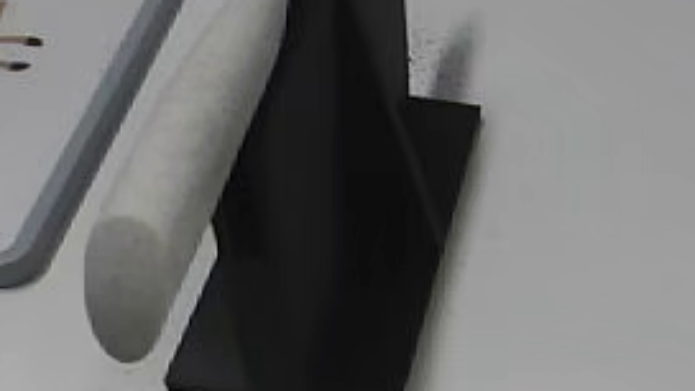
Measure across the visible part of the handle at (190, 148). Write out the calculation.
Real size ≈ 2.1 cm
Edge pixels: (143, 128), (230, 166)
Size in pixels = √((230 − 143)² + (166 − 128)²) = 95 px
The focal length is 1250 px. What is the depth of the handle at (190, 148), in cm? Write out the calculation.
Distance from the camera = focal length × real size ÷ size in pixels = 1250 × 2.1 ÷ 95 = 27.6 cm
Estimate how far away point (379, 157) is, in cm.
42.5
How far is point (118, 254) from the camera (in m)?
0.261
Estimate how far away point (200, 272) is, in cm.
45.3
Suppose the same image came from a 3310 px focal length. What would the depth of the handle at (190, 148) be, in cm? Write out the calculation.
Distance from the camera = focal length × real size ÷ size in pixels = 3310 × 2.1 ÷ 95 = 73.2 cm
